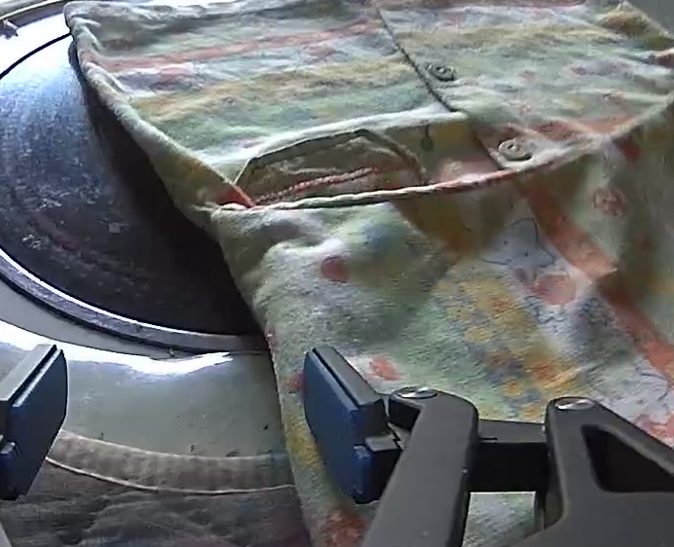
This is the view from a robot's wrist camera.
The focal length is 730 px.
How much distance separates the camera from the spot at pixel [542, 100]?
Around 33 cm.
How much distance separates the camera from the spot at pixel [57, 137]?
Around 27 cm.
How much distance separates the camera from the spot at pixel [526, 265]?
Around 22 cm.
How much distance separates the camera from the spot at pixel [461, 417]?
Around 11 cm.
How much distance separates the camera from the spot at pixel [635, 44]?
Around 39 cm.
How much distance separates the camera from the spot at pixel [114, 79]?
Around 30 cm.
